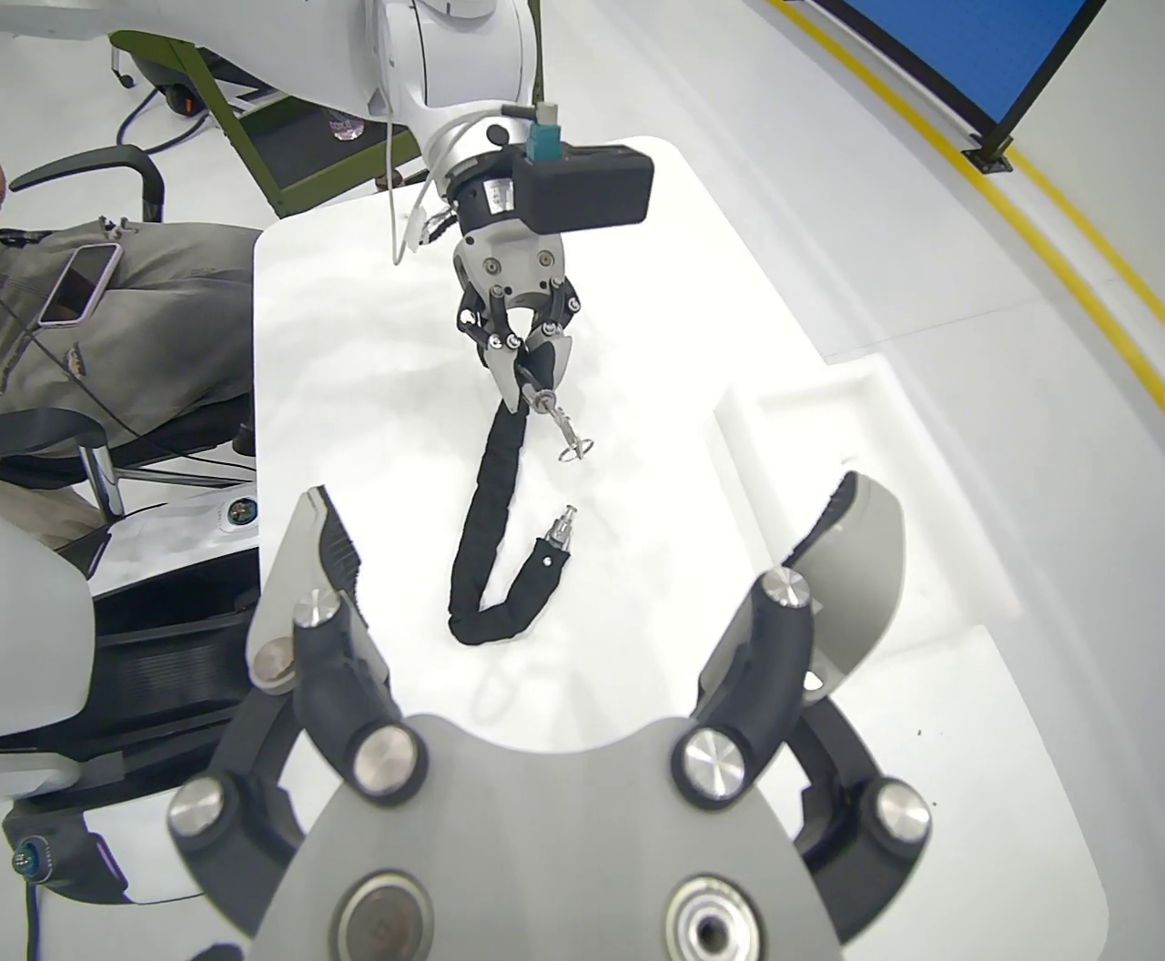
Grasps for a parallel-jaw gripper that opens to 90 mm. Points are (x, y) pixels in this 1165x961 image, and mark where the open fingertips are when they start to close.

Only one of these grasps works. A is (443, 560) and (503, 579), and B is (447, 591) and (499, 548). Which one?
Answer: A

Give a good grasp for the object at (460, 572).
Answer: [[461, 510], [520, 520]]

